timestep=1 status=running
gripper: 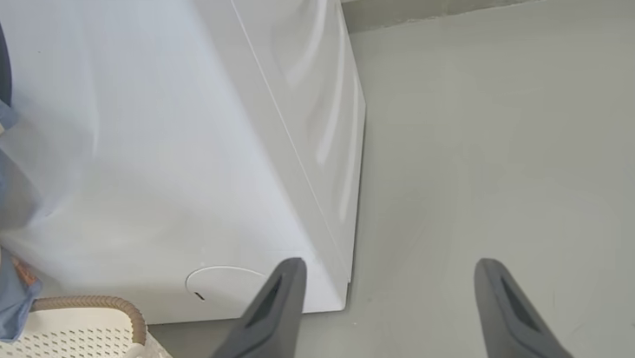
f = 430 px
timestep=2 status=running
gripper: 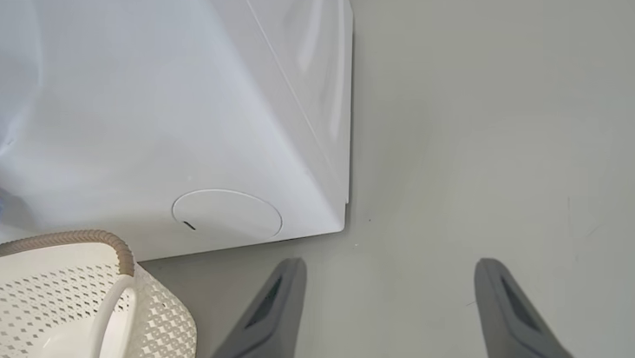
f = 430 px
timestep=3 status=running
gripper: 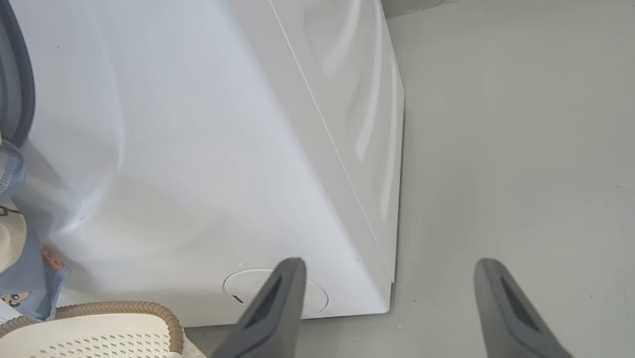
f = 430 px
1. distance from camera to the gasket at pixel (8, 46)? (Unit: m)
The depth is 0.290 metres.
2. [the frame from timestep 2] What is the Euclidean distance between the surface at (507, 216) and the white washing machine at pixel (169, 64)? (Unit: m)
Just about 0.338 metres.
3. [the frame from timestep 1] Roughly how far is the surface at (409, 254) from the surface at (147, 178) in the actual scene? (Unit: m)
Roughly 0.315 metres in a straight line.
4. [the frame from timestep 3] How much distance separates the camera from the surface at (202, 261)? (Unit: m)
Estimated at 0.414 metres.
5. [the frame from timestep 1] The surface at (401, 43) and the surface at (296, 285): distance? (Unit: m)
It's about 0.860 metres.
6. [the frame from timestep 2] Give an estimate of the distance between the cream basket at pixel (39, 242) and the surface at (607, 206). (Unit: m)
About 0.559 metres apart.
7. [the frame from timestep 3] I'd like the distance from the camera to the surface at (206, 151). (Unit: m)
About 0.306 metres.
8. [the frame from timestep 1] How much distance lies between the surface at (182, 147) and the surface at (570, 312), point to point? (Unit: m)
I get 0.407 metres.
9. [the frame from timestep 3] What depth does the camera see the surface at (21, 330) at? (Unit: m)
Close to 0.482 metres.
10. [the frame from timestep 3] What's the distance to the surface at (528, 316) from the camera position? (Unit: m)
It's about 0.078 metres away.
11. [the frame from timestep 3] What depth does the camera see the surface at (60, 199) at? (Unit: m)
Roughly 0.394 metres.
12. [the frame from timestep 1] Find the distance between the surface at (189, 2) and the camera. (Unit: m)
Close to 0.257 metres.
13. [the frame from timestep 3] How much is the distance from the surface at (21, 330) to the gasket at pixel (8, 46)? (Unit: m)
It's about 0.337 metres.
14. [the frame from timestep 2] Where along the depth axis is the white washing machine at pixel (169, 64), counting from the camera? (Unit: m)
About 0.297 metres.
